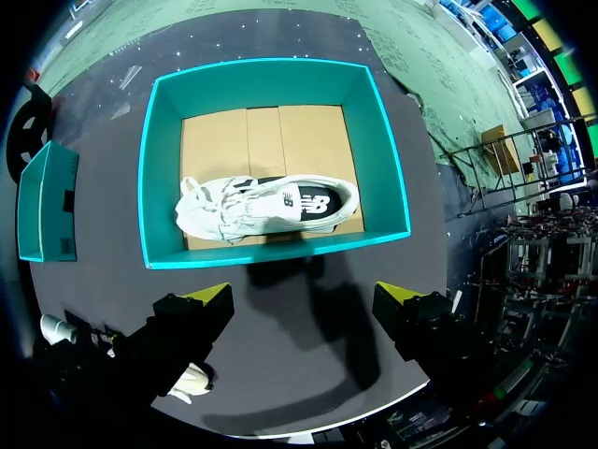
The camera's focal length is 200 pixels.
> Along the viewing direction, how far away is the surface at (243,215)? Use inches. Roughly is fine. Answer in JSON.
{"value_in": 10}
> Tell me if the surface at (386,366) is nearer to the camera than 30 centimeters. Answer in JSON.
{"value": false}
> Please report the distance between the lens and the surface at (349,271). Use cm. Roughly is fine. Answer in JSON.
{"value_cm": 38}
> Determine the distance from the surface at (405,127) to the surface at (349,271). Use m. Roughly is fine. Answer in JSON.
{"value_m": 0.40}
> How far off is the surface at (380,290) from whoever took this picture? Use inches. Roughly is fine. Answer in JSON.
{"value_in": 4}
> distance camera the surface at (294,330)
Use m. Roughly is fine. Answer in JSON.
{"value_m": 0.35}
